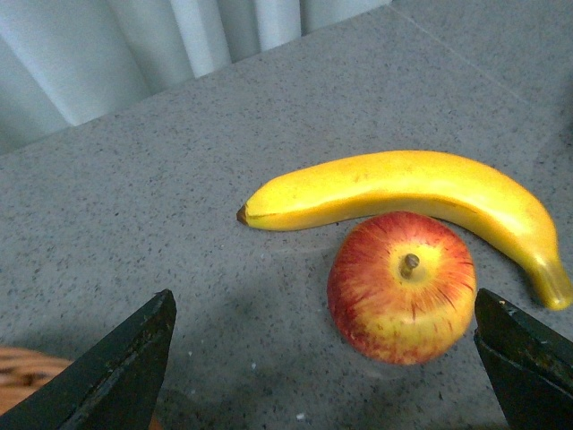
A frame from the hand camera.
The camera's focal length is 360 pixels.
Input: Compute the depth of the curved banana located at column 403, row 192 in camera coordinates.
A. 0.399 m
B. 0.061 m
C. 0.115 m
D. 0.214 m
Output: D.
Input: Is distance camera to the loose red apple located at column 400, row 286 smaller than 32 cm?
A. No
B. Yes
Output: B.
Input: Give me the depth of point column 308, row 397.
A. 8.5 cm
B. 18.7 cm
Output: B.
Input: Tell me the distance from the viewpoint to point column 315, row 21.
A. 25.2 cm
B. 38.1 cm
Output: B.
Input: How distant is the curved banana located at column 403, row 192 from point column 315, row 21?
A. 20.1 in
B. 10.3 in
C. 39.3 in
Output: B.
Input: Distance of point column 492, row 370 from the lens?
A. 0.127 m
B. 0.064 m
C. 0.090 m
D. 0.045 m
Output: C.
